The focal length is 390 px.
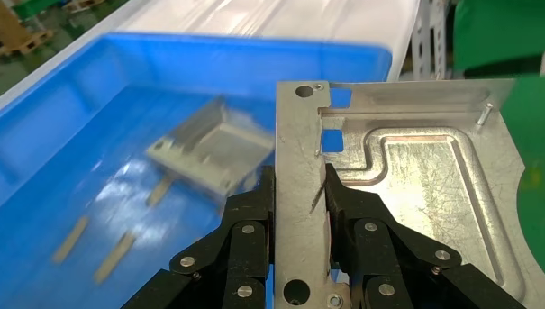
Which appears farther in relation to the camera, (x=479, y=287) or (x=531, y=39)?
(x=531, y=39)

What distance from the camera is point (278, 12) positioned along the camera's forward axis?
660mm

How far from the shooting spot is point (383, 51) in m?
0.357

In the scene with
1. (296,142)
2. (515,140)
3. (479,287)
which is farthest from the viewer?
(515,140)

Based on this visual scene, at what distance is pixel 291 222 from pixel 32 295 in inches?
10.53

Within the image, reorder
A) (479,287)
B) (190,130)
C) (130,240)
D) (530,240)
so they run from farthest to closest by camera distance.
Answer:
1. (530,240)
2. (190,130)
3. (130,240)
4. (479,287)

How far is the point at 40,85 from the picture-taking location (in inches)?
15.92

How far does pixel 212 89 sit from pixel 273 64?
0.089 metres

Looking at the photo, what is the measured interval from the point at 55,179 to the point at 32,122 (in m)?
0.063

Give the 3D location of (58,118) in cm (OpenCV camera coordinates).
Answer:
(-23.4, -3.9, 42.7)

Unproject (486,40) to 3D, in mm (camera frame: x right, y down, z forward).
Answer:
(676, -360, 1243)

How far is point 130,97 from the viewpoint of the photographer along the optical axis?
1.599 ft

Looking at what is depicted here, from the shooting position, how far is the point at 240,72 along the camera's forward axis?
1.429 ft

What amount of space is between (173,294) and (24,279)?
0.293 m

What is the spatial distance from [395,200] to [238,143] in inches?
8.40

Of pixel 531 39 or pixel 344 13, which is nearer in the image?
pixel 344 13

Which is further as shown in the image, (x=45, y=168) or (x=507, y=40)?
(x=507, y=40)

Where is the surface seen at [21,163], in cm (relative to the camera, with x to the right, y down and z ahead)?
(-25.5, 0.9, 39.5)

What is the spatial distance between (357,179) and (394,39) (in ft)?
1.202

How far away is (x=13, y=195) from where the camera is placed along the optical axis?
38.9cm

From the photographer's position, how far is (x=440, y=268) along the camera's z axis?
10.2 centimetres

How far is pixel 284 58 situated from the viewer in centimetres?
40.3

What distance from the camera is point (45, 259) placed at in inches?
12.85
